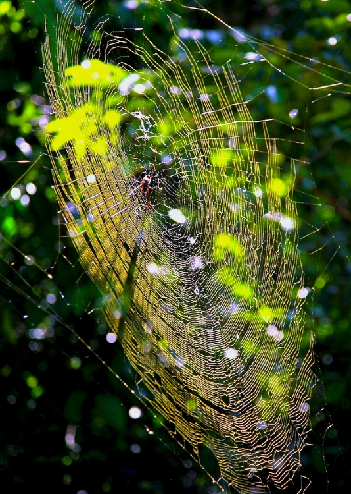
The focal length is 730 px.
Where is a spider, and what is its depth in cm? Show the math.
Pixel: (146, 182)
Edge pixels: (134, 154), (152, 207)
Span in pixels = sqrt((152 - 134)**2 + (207 - 154)**2) = 56 px
True span ~ 6.0 cm
Distance from the camera = focal length * true span / span in pixels = 730 * 6.0 / 56 = 78.2 cm
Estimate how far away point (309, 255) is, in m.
0.772
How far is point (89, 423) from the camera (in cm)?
80.9
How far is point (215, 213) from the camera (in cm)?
73.4
